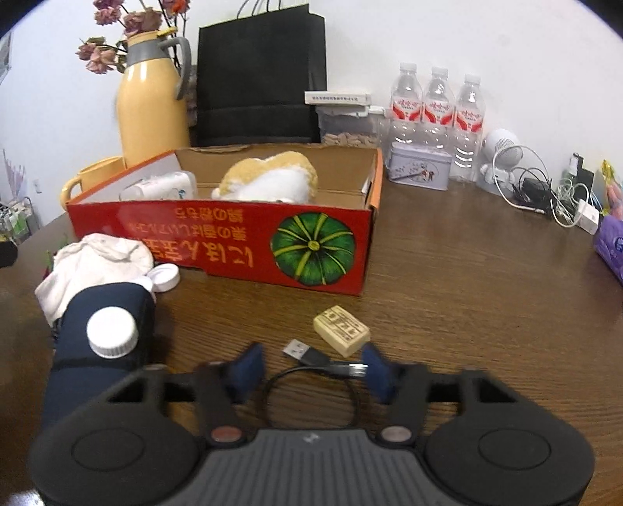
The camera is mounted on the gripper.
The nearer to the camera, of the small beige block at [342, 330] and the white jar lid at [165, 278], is the small beige block.
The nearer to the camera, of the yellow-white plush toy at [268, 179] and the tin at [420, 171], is the yellow-white plush toy.
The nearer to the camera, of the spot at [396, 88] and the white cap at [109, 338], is the white cap at [109, 338].
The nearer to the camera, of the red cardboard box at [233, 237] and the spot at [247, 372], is the spot at [247, 372].
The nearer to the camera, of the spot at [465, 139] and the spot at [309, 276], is the spot at [309, 276].
